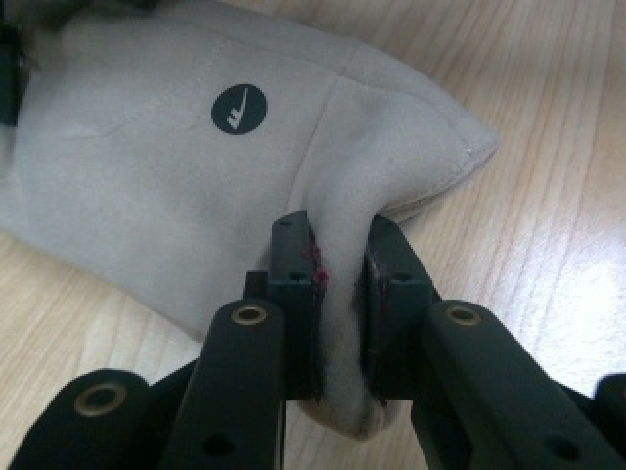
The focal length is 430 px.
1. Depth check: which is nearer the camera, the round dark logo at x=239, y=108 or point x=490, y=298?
Point x=490, y=298.
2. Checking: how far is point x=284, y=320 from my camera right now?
About 7.8 centimetres.
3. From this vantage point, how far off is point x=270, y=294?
About 7.7 centimetres.
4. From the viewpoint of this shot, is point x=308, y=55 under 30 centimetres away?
Yes.
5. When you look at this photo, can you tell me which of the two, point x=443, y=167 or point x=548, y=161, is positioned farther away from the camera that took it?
Point x=548, y=161.
